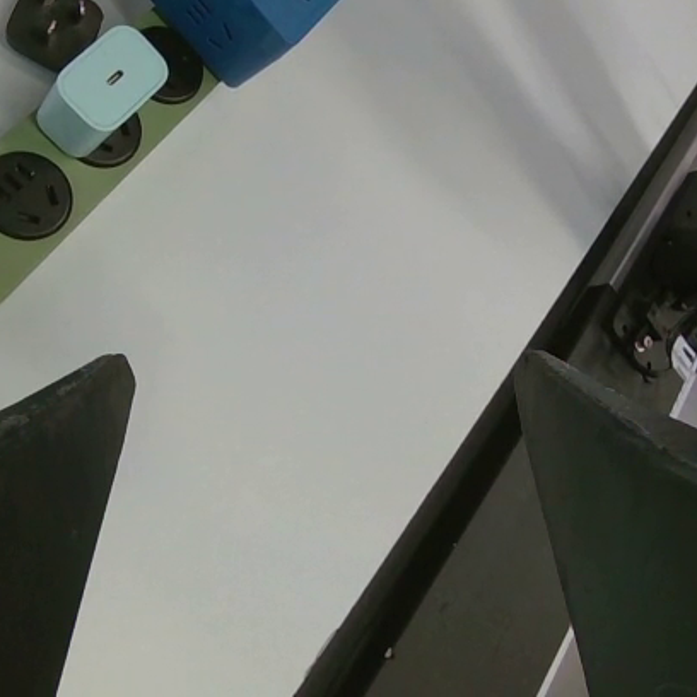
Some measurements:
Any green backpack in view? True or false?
false
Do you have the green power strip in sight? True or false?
true
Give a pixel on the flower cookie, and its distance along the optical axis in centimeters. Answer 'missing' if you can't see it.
missing
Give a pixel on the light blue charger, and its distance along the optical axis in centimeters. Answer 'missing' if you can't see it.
column 101, row 86, 25.2 cm
